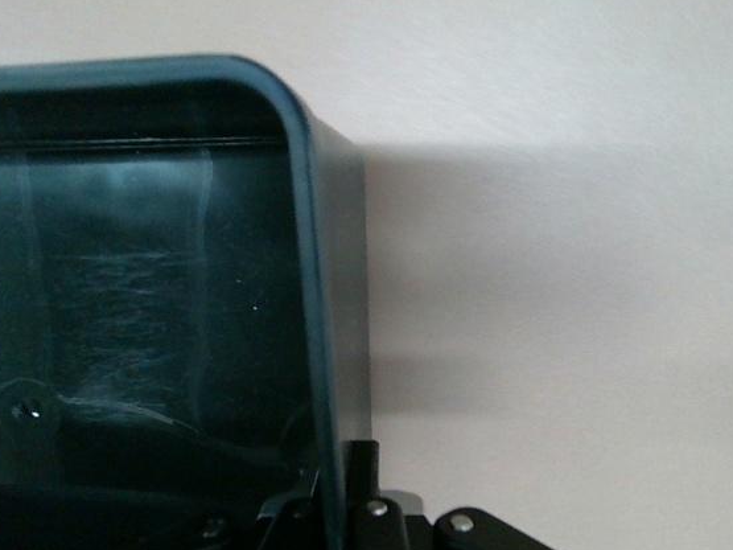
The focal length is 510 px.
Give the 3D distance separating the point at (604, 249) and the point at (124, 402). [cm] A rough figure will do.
They're about 22 centimetres apart.
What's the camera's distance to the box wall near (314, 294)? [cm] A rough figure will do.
Close to 10 centimetres.
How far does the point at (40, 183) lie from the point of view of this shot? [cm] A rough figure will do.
21 centimetres, roughly.
